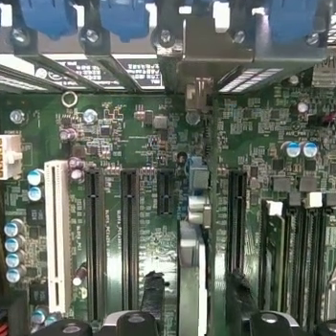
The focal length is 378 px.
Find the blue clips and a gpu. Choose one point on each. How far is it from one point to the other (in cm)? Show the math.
Blue clips: at (124, 13), depth: about 9.2 cm
Gpu: at (192, 299), depth: about 15.3 cm
Offset across the image: about 9.3 cm
Depth offset = 15.3 - 9.2 = 6.1 cm
Distance = sqrt(offset across the image^2 + depth offset^2) = sqrt(9.3^2 + 6.1^2) = 11.1 cm
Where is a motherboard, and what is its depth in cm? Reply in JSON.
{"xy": [148, 213], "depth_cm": 22.0}
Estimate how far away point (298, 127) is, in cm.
21.4
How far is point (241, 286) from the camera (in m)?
0.140
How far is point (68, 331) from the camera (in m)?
0.096
